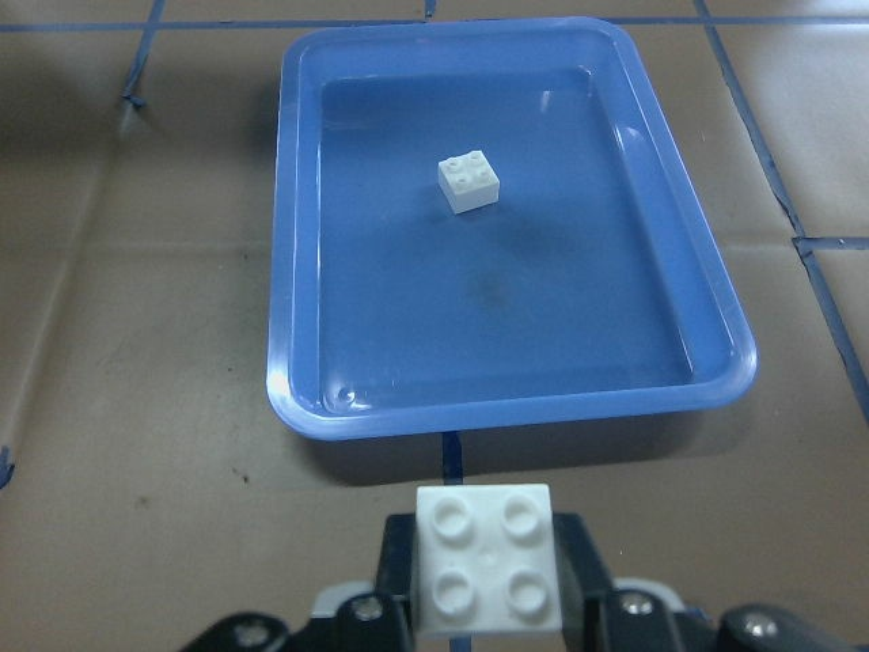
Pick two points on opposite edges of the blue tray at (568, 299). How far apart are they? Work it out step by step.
Real size ≈ 26.2 cm
Opposite edges: (274, 239), (698, 204)
Size in the image = √((698 − 274)² + (239 − 204)²) = 425 px
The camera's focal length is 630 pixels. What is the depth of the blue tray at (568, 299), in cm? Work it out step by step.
Distance from the camera = focal length × real size / size in the image = 630 × 26.2 / 425 = 38.8 cm
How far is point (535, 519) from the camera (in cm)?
14.4
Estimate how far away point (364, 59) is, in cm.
49.1
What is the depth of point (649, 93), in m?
0.447
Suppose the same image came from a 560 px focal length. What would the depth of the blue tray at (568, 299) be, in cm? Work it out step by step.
Distance from the camera = focal length × real size / size in the image = 560 × 26.2 / 425 = 34.5 cm
